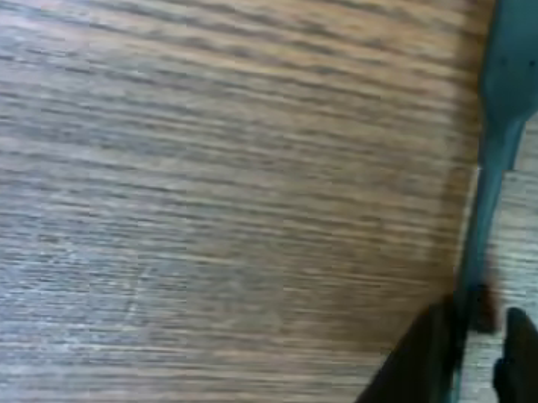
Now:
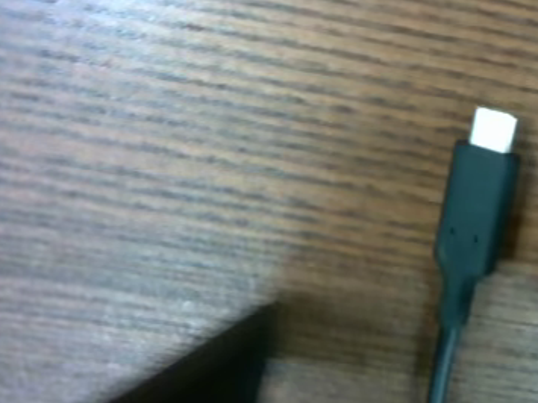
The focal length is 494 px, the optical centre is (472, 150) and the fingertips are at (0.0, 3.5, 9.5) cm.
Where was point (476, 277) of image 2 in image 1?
[530, 108]
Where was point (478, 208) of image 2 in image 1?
[534, 30]
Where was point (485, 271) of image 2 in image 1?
out of view
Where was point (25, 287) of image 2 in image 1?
out of view
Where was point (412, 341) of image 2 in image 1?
[441, 201]
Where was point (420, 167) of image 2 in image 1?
out of view
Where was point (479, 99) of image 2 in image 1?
out of view
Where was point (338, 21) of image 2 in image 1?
out of view
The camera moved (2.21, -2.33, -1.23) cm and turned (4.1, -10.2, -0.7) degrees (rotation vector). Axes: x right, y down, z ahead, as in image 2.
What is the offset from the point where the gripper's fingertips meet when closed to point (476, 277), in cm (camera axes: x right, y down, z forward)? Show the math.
In image 1: (530, 108)
Lens distortion: small
Corrected for the turn = (530, 108) rotated by (-4.1, 10.2, 0.7) degrees = (622, 144)
Parallax in x = 622 − 476 = 146 px
Pixels from centre = 622 − 472 = 150 px
Depth = (focal length × move right − pixels from centre × move ahead) ÷ parallax = (494 × 2.21 − 150 × (-1.23)) ÷ 146 = (1091.74 − (-184.5)) ÷ 146 = 1276.24 ÷ 146 = 8.7 cm
Right of the camera = (x − centre x) × depth ÷ focal length = (476 − 472) × 8.7 ÷ 494 = 0.1 cm
Down from the camera = (y − centre y) × depth ÷ focal length = (277 − 150) × 8.7 ÷ 494 = 2.2 cm
Offset = (right, down, depth) − fingertips = (0.1, 2.2, 8.7) − (0.0, 3.5, 9.5) = (0.1, -1.3, -0.8) cm
Between the fingers? maybe
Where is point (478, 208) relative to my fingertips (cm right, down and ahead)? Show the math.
In image 1: (534, 30)
Lens distortion: small
Corrected for the turn = (534, 30) rotated by (-4.1, 10.2, 0.7) degrees = (626, 64)
Parallax in x = 626 − 478 = 148 px
Pixels from centre = 626 − 472 = 154 px
Depth = (focal length × move right − pixels from centre × move ahead) ÷ parallax = (494 × 2.21 − 154 × (-1.23)) ÷ 148 = (1091.74 − (-189.42)) ÷ 148 = 1281.16 ÷ 148 = 8.7 cm
Right of the camera = (x − centre x) × depth ÷ focal length = (478 − 472) × 8.7 ÷ 494 = 0.1 cm
Down from the camera = (y − centre y) × depth ÷ focal length = (208 − 150) × 8.7 ÷ 494 = 1.0 cm
Offset = (right, down, depth) − fingertips = (0.1, 1.0, 8.7) − (0.0, 3.5, 9.5) = (0.1, -2.5, -0.8) cm
Between the fingers? no
